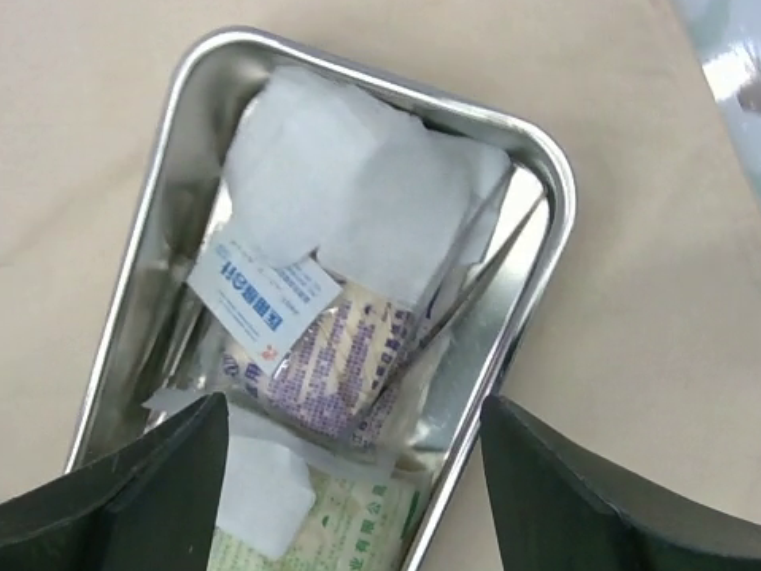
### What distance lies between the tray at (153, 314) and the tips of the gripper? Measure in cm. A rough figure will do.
16

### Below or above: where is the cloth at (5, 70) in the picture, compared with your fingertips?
above

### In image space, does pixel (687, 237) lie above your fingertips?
yes

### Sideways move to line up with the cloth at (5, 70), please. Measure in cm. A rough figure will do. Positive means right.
-18

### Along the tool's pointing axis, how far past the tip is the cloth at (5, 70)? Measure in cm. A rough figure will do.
23

